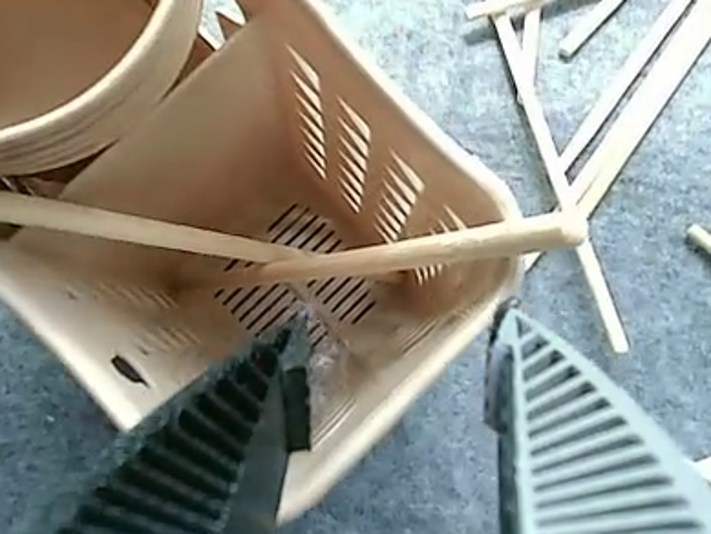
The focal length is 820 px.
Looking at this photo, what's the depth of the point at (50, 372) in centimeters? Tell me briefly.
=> The point at (50, 372) is at a depth of 29.2cm.
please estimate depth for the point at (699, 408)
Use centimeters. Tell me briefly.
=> Along the camera's viewing axis, the point at (699, 408) is 29.2cm out.
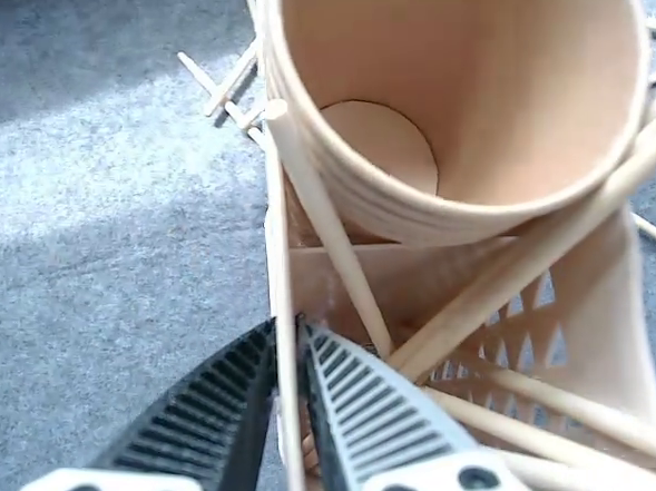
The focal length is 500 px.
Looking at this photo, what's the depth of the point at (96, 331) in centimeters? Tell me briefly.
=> The point at (96, 331) is at a depth of 30.7cm.
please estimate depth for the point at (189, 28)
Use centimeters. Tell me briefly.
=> Along the camera's viewing axis, the point at (189, 28) is 32.0cm out.
